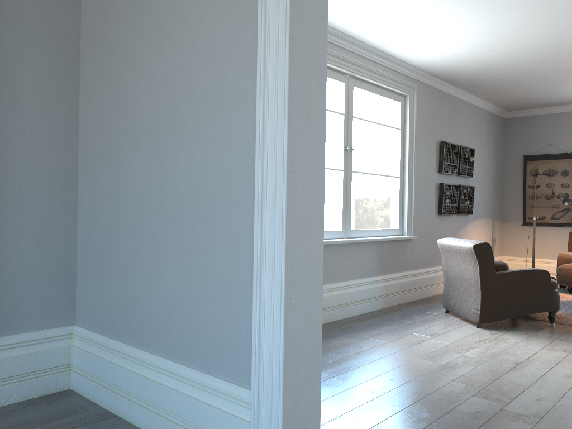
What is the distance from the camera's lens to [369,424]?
2440mm

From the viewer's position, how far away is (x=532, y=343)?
4.03 metres

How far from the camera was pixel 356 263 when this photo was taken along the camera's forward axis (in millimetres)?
5068

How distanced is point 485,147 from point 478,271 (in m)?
3.71

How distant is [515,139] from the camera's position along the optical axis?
8.14m

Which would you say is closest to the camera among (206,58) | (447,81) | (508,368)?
(206,58)

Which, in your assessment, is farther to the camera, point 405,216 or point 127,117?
point 405,216

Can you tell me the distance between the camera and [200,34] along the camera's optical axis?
2149 millimetres

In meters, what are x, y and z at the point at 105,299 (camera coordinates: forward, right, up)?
(2.67, -0.97, -0.48)

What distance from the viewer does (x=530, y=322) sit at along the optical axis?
15.8ft

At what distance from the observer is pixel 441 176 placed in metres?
6.51

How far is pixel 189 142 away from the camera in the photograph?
2194 mm

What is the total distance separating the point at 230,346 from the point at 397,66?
444 cm

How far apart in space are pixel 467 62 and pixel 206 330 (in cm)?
471

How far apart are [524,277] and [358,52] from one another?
8.82 feet

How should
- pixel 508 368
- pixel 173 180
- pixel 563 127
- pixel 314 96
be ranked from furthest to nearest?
pixel 563 127
pixel 508 368
pixel 173 180
pixel 314 96

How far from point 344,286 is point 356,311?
335mm

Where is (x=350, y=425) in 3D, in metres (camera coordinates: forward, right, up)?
(2.43, 0.32, -1.05)

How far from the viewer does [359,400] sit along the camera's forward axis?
9.05 feet

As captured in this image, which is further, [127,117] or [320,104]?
[127,117]

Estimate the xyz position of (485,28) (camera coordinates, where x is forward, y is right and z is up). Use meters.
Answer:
(4.52, 1.82, 1.66)

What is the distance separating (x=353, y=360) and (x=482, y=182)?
198 inches
